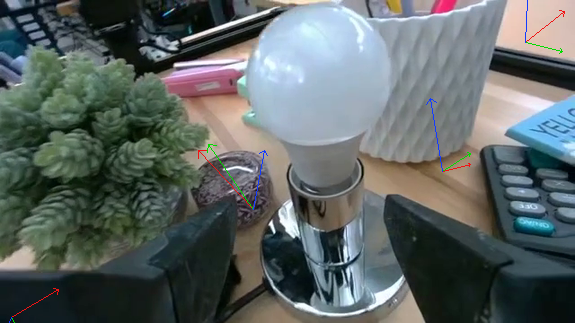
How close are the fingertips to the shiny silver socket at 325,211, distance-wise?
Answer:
roughly 1.8 centimetres
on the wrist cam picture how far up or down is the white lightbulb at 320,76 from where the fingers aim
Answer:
4.8 centimetres up
